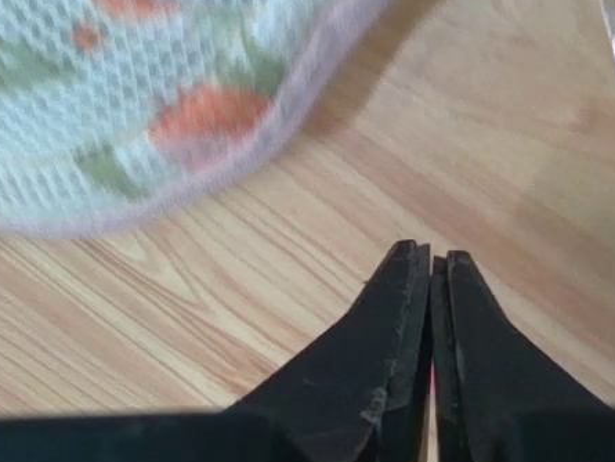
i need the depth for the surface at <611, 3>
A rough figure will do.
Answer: Its depth is about 16 cm.
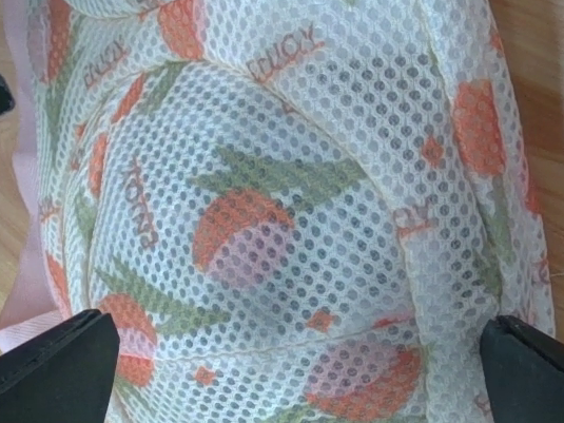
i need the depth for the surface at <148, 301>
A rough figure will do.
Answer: Its depth is about 17 cm.
